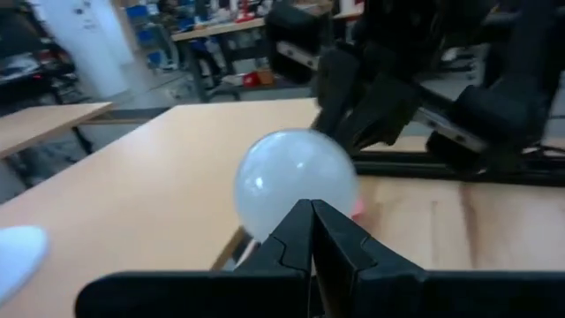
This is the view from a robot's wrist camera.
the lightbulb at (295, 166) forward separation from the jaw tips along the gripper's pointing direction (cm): 1.5
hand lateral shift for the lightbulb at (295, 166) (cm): left by 0.6
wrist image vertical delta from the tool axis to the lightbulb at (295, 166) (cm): up by 1.3
